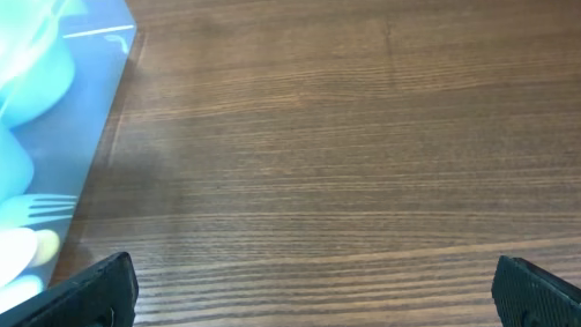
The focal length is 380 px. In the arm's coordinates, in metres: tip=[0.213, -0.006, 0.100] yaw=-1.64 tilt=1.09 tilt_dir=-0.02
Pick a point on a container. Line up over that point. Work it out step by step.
Container: at (46, 24)
Going straight down, the gripper lands: below the image
Error right in the image: about -0.179 m
Error up in the image: about 0.165 m
Image right, in the arm's axes = (cos(yaw), sin(yaw)) = (cos(-1.64), sin(-1.64)) = (-0.069, -0.998)
Image up, in the arm's axes = (-sin(yaw), cos(yaw)) = (0.998, -0.069)
Move = error right * image right + error up * image up = -0.179 * (-0.069, -0.998) + 0.165 * (0.998, -0.069) = (0.177, 0.167) m
New position = tip + move = (0.213, -0.006) + (0.177, 0.167) = (0.390, 0.161) m
Distance to move = sqrt(0.177^2 + 0.167^2) = 0.243 m
Already lined up (within 0.02 m)? 0.243 >= 0.02, so no
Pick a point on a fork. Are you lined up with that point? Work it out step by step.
Fork: at (23, 210)
Going straight down, the gripper lands: below the image
Error right in the image: about -0.191 m
Error up in the image: about 0.069 m
Image right, in the arm's axes = (cos(yaw), sin(yaw)) = (cos(-1.64), sin(-1.64)) = (-0.069, -0.998)
Image up, in the arm's axes = (-sin(yaw), cos(yaw)) = (0.998, -0.069)
Move = error right * image right + error up * image up = -0.191 * (-0.069, -0.998) + 0.069 * (0.998, -0.069) = (0.082, 0.186) m
New position = tip + move = (0.213, -0.006) + (0.082, 0.186) = (0.295, 0.180) m
Distance to move = sqrt(0.082^2 + 0.186^2) = 0.203 m
Lined up (within 0.02 m)? 0.203 >= 0.02, so no
